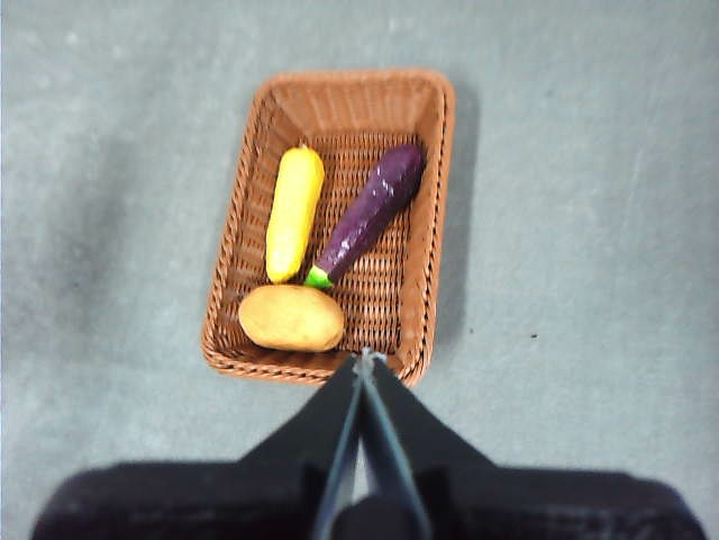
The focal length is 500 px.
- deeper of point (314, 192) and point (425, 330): point (314, 192)
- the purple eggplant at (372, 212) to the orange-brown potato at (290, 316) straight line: 4.6 in
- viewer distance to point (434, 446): 3.3 in
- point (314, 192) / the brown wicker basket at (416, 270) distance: 4.9 in
